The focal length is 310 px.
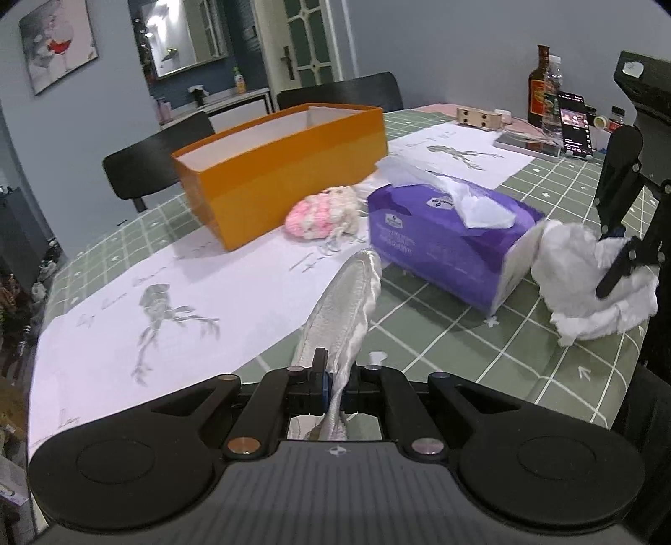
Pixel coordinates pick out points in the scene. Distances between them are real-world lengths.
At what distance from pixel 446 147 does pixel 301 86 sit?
1.67 metres

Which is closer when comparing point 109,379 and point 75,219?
point 109,379

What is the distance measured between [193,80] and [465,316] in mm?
2575

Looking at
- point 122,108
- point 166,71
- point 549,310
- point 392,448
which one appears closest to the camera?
point 392,448

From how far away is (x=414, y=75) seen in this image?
1.01 meters

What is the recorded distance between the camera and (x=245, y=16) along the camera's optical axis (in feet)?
5.21

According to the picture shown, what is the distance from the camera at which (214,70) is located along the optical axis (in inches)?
76.90

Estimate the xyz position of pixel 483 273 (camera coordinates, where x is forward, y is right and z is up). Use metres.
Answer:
(0.219, 0.110, 0.004)

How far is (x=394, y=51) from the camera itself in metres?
1.01

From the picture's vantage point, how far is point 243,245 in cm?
40.2

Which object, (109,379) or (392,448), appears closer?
(392,448)

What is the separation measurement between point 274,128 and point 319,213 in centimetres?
29.7

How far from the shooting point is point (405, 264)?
283 millimetres

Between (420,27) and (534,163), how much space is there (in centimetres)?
78.3

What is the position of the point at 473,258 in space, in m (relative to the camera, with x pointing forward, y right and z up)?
(0.221, 0.102, 0.015)

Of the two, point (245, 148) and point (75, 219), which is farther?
point (75, 219)

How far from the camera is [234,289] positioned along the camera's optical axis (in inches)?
13.20

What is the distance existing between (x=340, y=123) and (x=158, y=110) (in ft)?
7.21

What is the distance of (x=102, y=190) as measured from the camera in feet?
4.81

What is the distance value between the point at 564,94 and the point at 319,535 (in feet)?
2.74

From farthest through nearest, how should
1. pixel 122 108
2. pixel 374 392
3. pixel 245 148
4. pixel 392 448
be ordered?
pixel 122 108, pixel 245 148, pixel 374 392, pixel 392 448

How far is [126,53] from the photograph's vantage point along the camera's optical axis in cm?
114.7

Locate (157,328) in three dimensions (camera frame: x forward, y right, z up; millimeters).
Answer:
(306, -200, -56)
